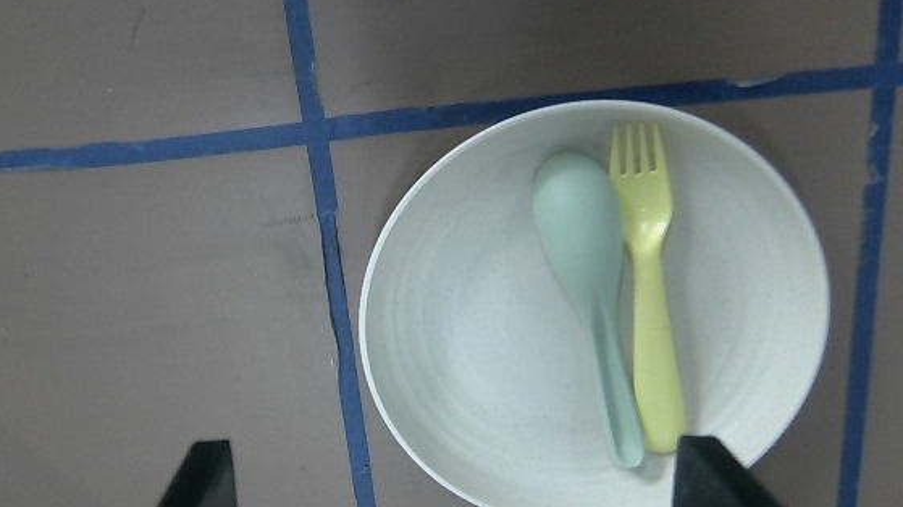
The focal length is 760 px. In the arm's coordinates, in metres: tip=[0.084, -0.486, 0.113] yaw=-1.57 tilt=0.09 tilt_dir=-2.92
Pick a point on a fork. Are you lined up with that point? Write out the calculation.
Fork: at (638, 171)
Where the gripper would land: (426, 246)
Offset right in the picture ≈ 0.086 m
Offset up in the picture ≈ 0.032 m
Picture right, in the arm's axes = (cos(yaw), sin(yaw)) = (cos(-1.57), sin(-1.57)) = (0.001, -1.000)
Picture up, in the arm's axes = (-sin(yaw), cos(yaw)) = (1.000, 0.001)
Move = offset right × picture right + offset up × picture up = 0.086 × (0.001, -1.000) + 0.032 × (1.000, 0.001) = (0.032, -0.086) m
New position = tip + move = (0.084, -0.486) + (0.032, -0.086) = (0.116, -0.572) m
Length of the move = √(0.032² + (-0.086)²) = 0.092 m
Lined up (within 0.02 m)? 0.092 ≥ 0.02, so no
